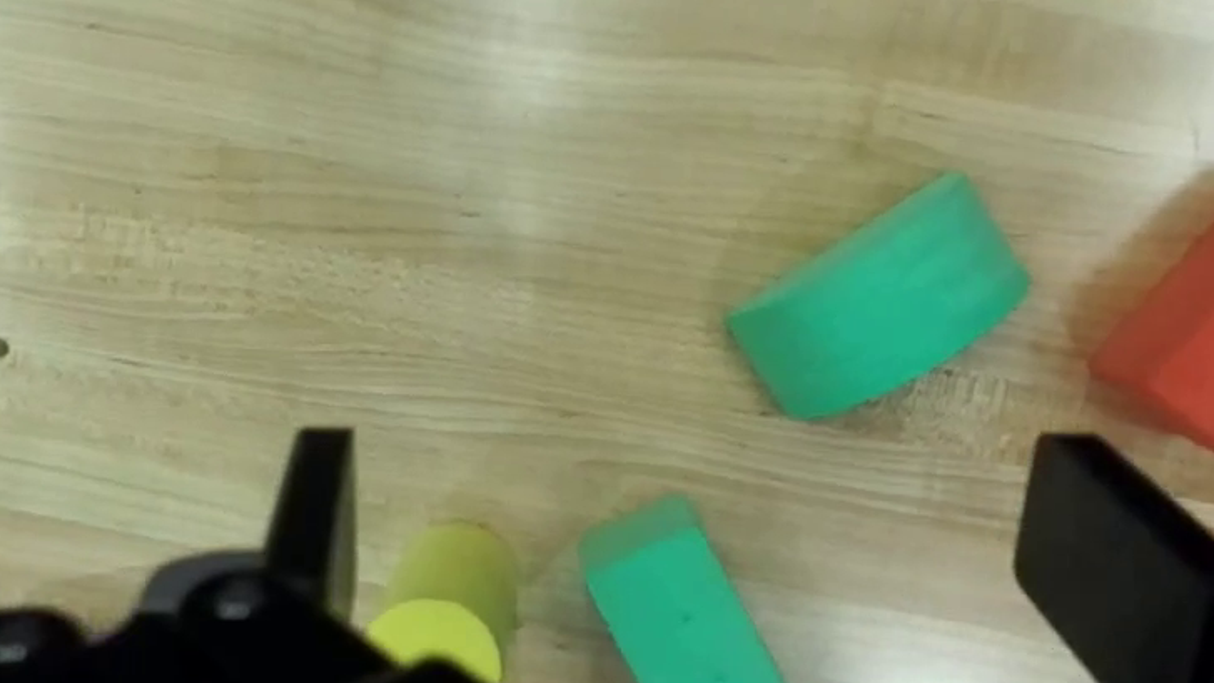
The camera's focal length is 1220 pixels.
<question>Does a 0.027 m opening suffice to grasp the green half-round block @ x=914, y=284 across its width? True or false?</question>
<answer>False</answer>
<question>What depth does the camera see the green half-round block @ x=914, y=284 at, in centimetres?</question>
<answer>Its depth is about 32.8 cm.</answer>
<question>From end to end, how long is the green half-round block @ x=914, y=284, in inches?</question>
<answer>Roughly 3.0 in at its longest.</answer>
